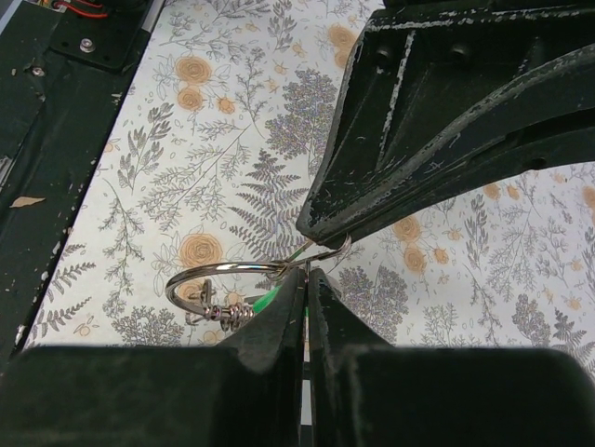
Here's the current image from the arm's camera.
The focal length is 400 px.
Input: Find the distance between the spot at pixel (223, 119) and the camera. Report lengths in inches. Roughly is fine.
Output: 18 inches.
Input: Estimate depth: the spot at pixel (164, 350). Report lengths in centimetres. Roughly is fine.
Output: 3 centimetres or so.
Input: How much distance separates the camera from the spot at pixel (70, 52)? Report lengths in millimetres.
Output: Somewhere near 412 millimetres.
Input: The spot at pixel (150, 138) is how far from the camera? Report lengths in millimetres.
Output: The depth is 413 millimetres.
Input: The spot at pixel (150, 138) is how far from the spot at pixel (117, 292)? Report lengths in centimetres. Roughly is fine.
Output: It's about 16 centimetres.
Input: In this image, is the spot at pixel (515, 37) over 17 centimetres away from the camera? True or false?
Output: false
